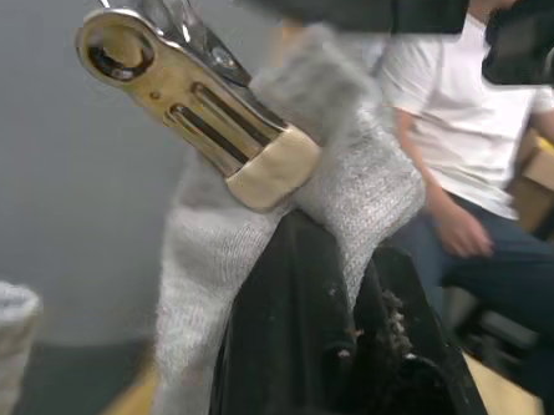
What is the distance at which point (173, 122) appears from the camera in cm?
10.2

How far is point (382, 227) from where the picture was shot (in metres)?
0.079

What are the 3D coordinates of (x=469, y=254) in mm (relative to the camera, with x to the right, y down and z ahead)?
(361, 89, 912)

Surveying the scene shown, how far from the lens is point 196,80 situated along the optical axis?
0.097 m

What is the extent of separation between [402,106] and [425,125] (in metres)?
0.073

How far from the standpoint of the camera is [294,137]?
94 millimetres

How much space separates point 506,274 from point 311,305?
0.999m

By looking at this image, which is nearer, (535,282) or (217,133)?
(217,133)

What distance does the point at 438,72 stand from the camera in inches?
37.40

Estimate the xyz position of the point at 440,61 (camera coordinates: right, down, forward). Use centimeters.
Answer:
(31.6, -28.2, 94.4)

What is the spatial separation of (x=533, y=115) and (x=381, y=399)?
3.936ft

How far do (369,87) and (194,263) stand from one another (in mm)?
47

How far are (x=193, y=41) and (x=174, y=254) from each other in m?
0.042

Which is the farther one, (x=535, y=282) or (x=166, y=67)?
(x=535, y=282)

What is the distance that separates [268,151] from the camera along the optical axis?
0.096m

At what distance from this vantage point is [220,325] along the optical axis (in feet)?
0.278

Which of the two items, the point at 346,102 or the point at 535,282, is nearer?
the point at 346,102

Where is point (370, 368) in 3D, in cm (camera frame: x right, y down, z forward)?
(1.2, 2.1, 6.3)

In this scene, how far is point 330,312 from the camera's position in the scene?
6.4 cm

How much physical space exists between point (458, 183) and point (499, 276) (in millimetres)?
200

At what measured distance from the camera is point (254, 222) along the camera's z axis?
9.4cm
